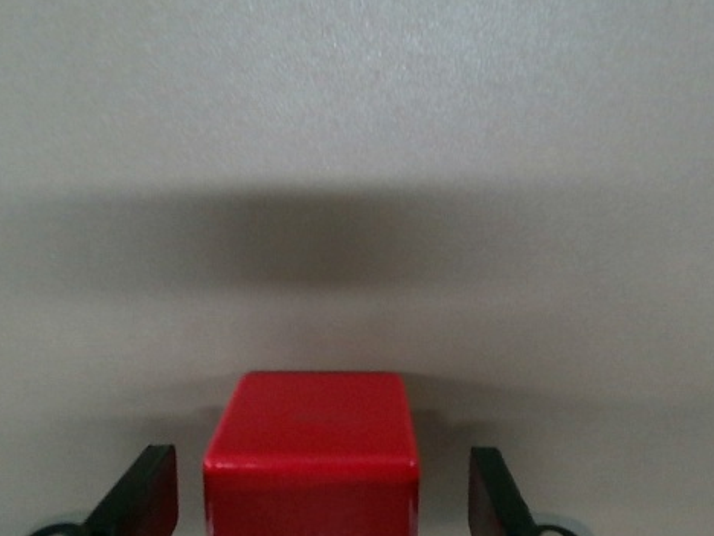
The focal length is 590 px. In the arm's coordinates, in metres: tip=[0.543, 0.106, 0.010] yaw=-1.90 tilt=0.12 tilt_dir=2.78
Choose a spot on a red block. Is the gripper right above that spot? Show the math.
Red block: pixel (308, 483)
Going straight down, the gripper lands at: (323, 468)
Offset right in the image ≈ 0.000 m
Offset up in the image ≈ 0.014 m, ignoring height (the point only appears below the landing spot because of the viewpoint)
Image right, in the arm's axes = (cos(yaw), sin(yaw)) = (cos(-1.90), sin(-1.90)) = (-0.323, -0.946)
Image up, in the arm's axes = (-sin(yaw), cos(yaw)) = (0.946, -0.323)
Move = offset right × image right + offset up × image up = 0.000 × (-0.323, -0.946) + 0.014 × (0.946, -0.323) = (0.013, -0.005) m
Target = tip + move = (0.543, 0.106) + (0.013, -0.005) = (0.556, 0.101) m
Length of the move = √(0.013² + (-0.005)²) = 0.014 m
Lined up (within 0.02 m)? 0.014 < 0.02, so yes
